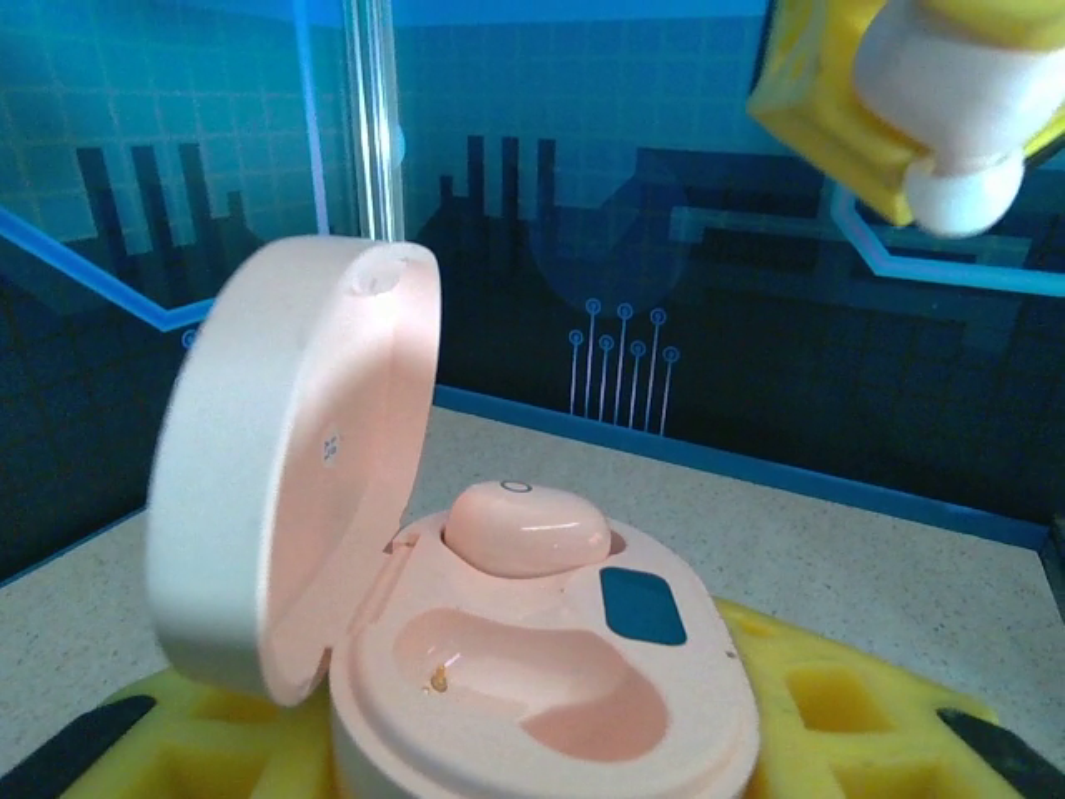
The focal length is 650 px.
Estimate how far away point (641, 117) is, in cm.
61.2
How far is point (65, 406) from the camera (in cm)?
51.6
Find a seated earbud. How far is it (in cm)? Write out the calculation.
Location: (525, 525)
Edge pixels: (445, 522), (609, 541)
Apparent span = √((609 − 445)² + (541 − 522)²) = 165 px
True span ≈ 2.0 cm
Distance = focal length × true span ÷ apparent span = 650 × 2.0 ÷ 165 = 7.9 cm
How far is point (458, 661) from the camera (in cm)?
6.2
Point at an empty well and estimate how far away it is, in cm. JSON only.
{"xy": [516, 674], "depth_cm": 6.2}
